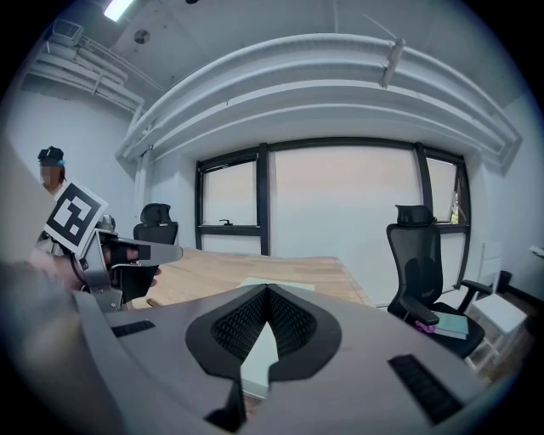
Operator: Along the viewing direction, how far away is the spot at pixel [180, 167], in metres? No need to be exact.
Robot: ~1.21 m
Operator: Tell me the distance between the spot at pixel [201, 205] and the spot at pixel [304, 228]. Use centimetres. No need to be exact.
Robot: ~120 cm
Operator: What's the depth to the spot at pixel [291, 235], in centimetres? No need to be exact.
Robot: ~117 cm
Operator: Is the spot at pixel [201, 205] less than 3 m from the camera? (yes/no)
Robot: yes
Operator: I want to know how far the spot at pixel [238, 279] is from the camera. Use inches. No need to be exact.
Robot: ~21 in
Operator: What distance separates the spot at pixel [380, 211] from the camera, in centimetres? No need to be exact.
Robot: ~94 cm
